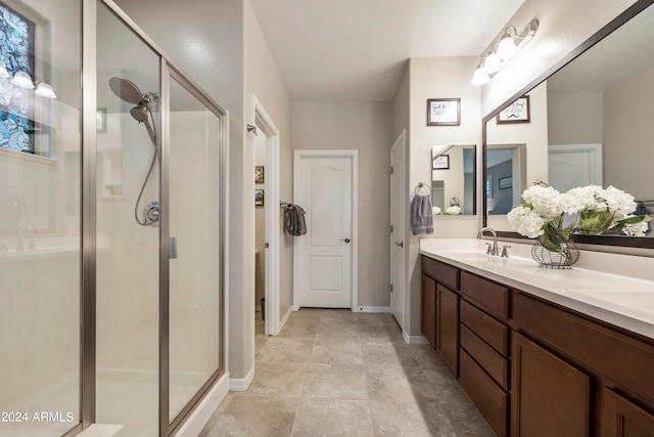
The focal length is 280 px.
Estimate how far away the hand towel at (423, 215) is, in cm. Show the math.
Opposite edges: (419, 194), (422, 234)
Real size ≈ 36.1 cm
Size in pixels = √((422 - 419)² + (234 - 194)²) = 40 px
Depth = focal length · real size / size in pixels = 280 · 36.1 / 40 = 252.7 cm
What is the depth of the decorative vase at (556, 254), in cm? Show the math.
Opposite edges: (531, 249), (579, 254)
Real size ≈ 27.1 cm
Size in pixels = √((579 - 531)² + (254 - 249)²) = 48 px
Depth = focal length · real size / size in pixels = 280 · 27.1 / 48 = 158.1 cm
